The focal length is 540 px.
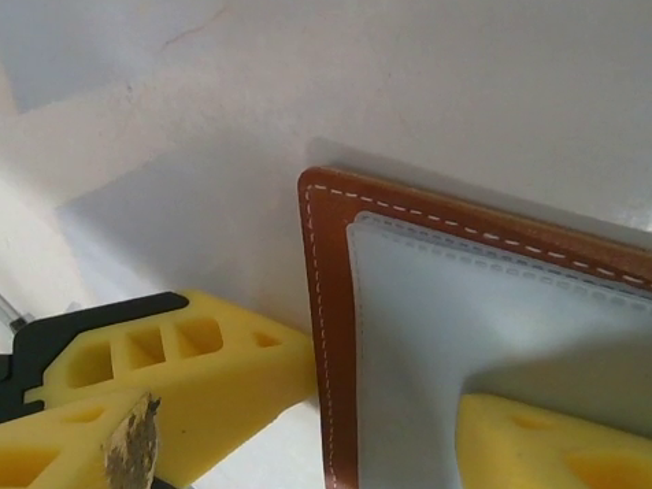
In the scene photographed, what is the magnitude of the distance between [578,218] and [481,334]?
0.96 inches

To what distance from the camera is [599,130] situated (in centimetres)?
6.2

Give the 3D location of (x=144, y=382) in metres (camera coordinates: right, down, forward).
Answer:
(-0.037, 0.028, 0.108)

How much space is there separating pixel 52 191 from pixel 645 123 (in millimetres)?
214

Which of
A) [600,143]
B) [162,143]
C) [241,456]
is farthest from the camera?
[241,456]

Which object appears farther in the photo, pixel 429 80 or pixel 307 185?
pixel 307 185

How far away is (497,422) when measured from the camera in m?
0.081

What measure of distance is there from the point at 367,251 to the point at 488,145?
28mm

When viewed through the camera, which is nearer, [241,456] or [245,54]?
[245,54]

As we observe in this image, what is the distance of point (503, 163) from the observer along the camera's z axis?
2.87 inches

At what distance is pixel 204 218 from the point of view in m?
0.137

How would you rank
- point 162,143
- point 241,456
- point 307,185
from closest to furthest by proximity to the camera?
point 307,185 → point 162,143 → point 241,456

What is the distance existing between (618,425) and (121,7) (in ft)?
0.401

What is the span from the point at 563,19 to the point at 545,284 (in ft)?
0.109

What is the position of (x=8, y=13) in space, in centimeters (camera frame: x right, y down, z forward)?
(-9.8, -7.1, 15.7)

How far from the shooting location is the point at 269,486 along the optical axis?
8.31 inches

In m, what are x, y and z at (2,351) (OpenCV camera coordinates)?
(-0.416, 0.137, 0.675)

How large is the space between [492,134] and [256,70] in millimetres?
46

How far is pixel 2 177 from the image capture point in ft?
0.857

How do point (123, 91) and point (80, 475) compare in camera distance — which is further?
point (123, 91)

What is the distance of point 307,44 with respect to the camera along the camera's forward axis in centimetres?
8.5

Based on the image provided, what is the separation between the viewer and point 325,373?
0.393 ft

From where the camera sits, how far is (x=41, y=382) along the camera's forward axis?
11.2cm
